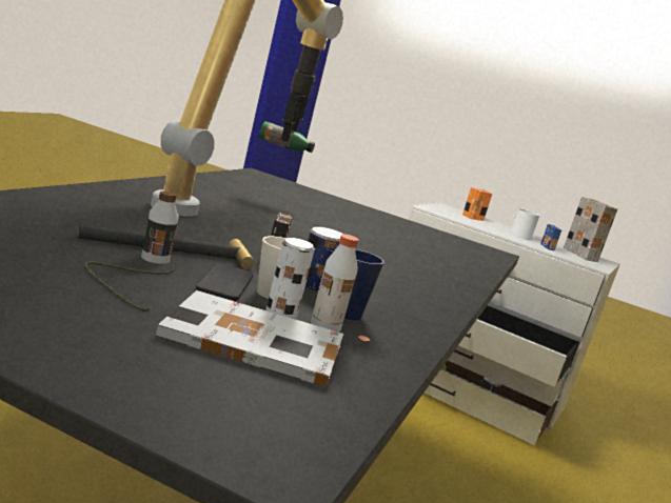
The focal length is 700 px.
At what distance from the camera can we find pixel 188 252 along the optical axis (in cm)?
136.0

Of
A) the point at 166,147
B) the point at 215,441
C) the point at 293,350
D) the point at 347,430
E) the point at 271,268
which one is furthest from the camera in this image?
the point at 166,147

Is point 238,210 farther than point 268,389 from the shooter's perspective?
Yes

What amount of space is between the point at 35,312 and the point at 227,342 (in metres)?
0.265

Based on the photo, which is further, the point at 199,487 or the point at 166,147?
the point at 166,147

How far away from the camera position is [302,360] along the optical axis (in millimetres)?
982

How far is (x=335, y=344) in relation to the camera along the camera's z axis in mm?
1068

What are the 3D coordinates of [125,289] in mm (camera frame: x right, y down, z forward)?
(-335, 61, 1107)

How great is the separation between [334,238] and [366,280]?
0.472 feet

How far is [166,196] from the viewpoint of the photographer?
4.075ft

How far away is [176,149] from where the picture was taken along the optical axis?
157.8 centimetres

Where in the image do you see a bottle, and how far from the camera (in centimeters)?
[160,229], 124.7 centimeters

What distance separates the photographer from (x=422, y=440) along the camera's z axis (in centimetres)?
239.9

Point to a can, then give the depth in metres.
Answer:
(290,278), 1.117 metres

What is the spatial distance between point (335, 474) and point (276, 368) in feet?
0.761

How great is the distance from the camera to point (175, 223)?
1262 millimetres

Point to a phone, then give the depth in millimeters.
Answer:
(224,282), 1235 millimeters

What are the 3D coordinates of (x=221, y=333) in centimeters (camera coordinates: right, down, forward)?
(-16.4, 11.7, 99.9)

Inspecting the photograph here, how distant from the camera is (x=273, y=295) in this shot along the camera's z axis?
1134 mm

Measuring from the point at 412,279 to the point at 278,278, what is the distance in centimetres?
55.3
